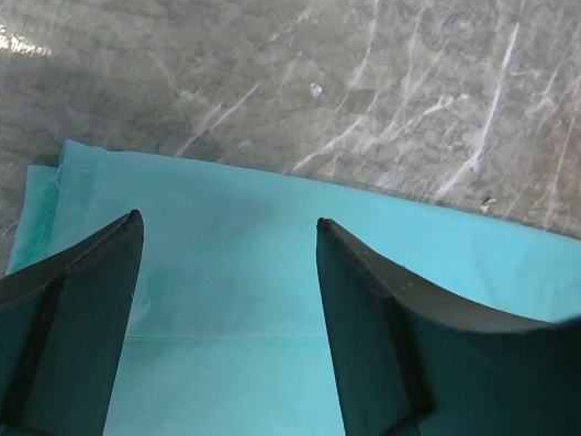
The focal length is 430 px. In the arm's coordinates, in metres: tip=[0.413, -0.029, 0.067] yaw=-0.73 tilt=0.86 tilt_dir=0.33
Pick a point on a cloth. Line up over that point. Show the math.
Cloth: pixel (226, 354)
Where the gripper would land: (179, 199)
Gap right in the picture ~ 0.026 m
Gap up in the picture ~ -0.084 m
Picture right, in the arm's axes = (cos(yaw), sin(yaw)) = (cos(-0.73), sin(-0.73)) = (0.745, -0.667)
Picture up, in the arm's axes = (-sin(yaw), cos(yaw)) = (0.667, 0.745)
Move = gap right * picture right + gap up * picture up = 0.026 * (0.745, -0.667) + (-0.084) * (0.667, 0.745) = (-0.037, -0.080) m
New position = tip + move = (0.413, -0.029) + (-0.037, -0.080) = (0.376, -0.109) m
Length of the move = sqrt((-0.037)**2 + (-0.080)**2) = 0.088 m
Already lined up (within 0.02 m)? 0.088 >= 0.02, so no
